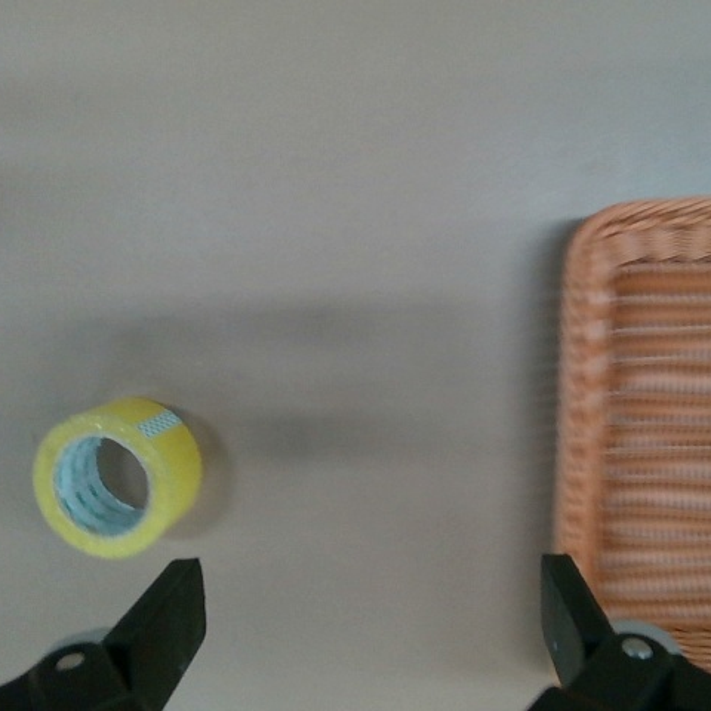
Should the operator aim the camera further right or left to frame the tape in the middle? Format: JSON
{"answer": "left"}
Counting pixel columns from the left edge, does the tape come before the middle column? Format: JSON
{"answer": "yes"}
